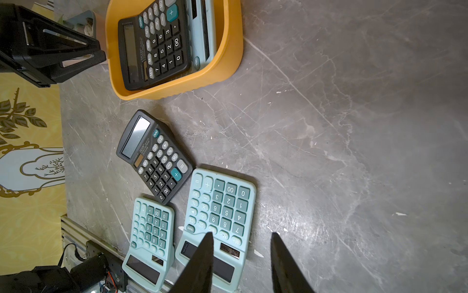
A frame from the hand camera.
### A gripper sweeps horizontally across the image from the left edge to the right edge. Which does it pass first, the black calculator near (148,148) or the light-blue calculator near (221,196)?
The black calculator

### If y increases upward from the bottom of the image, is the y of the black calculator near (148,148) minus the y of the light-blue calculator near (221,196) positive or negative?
Positive

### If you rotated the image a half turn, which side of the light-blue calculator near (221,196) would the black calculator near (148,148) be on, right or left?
Right

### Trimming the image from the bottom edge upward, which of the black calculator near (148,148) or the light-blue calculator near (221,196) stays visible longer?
The black calculator

